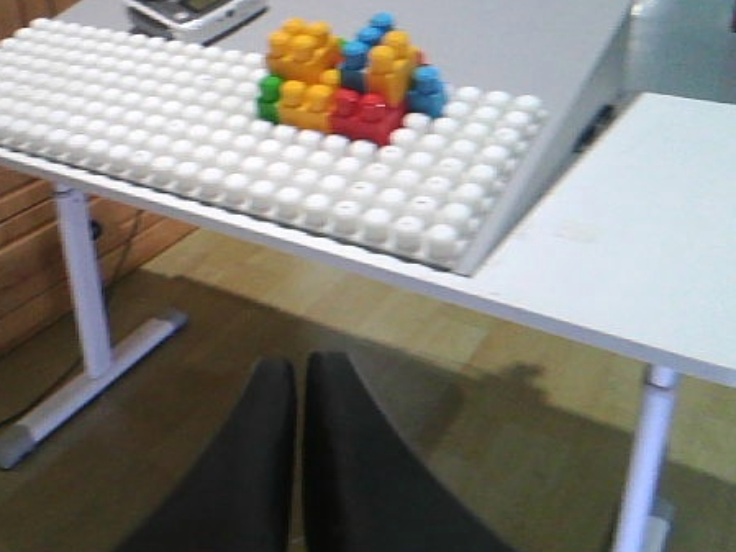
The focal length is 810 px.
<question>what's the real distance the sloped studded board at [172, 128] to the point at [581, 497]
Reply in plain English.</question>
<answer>It comes to 0.91 m.</answer>
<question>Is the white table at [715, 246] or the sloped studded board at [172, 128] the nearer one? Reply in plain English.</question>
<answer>Should be the white table.</answer>
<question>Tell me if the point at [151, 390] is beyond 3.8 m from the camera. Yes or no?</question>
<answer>no</answer>
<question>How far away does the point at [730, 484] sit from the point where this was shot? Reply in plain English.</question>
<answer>That's 1.42 m.</answer>
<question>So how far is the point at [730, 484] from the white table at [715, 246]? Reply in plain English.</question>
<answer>Approximately 0.82 m.</answer>
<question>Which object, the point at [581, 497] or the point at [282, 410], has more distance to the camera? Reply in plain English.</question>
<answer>That would be the point at [581, 497].</answer>
